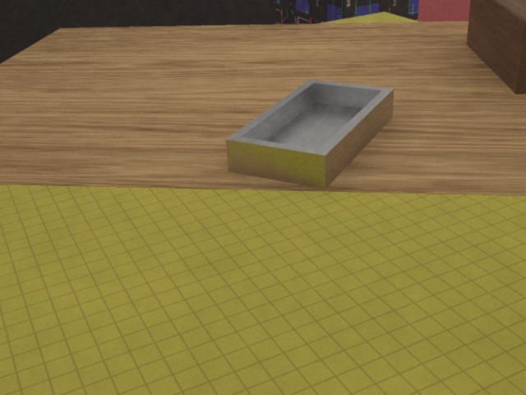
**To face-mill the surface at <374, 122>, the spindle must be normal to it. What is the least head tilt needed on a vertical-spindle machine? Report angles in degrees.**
around 90 degrees

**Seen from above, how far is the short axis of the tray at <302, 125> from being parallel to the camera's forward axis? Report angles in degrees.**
around 62 degrees

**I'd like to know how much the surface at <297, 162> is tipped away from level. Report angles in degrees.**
around 90 degrees

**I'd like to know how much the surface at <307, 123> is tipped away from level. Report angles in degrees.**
around 0 degrees

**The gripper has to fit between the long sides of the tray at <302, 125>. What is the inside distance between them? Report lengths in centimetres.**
around 4.5 cm

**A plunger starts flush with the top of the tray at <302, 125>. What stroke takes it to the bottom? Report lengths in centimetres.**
around 1.3 cm

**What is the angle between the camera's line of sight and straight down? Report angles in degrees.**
around 62 degrees

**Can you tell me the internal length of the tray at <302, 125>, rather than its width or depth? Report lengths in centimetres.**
around 9.4 cm

